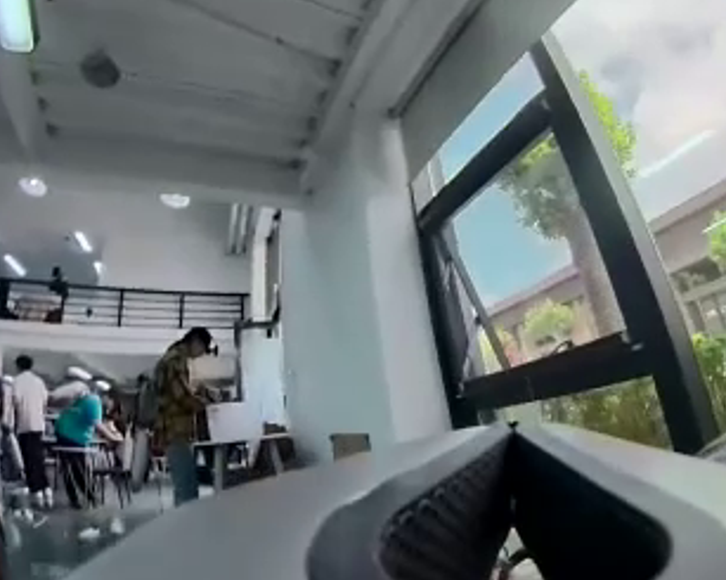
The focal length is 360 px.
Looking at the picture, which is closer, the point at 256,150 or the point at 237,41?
the point at 237,41

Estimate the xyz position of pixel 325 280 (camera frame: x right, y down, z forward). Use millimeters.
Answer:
(-208, -50, 2055)

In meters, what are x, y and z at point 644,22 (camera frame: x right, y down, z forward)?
(0.729, -0.772, 0.618)

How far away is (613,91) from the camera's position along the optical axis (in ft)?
2.434

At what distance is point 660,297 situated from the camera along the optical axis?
610mm

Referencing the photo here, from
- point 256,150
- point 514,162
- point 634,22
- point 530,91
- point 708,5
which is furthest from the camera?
point 256,150

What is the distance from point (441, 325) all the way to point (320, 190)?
114.6cm

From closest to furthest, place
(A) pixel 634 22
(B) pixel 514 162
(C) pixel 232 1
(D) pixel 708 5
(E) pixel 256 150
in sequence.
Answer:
(D) pixel 708 5 → (A) pixel 634 22 → (B) pixel 514 162 → (C) pixel 232 1 → (E) pixel 256 150

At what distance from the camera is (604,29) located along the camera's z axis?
738mm

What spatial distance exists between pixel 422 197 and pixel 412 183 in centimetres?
12.1

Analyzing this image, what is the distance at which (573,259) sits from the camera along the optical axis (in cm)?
92.6

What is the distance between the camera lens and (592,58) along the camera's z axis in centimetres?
78.9

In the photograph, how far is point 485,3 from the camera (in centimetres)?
105.5

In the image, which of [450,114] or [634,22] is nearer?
[634,22]

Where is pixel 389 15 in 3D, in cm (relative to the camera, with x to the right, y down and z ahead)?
(2.7, -122.1, 137.6)

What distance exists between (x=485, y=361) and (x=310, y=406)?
1532 millimetres

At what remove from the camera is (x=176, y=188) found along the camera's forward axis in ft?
8.126

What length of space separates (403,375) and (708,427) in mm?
1042

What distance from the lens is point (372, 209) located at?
1.605 metres

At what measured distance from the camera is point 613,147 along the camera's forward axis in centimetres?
76.0

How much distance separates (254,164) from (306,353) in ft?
4.583

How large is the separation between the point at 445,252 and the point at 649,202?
93.8 cm

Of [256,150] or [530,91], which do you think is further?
[256,150]
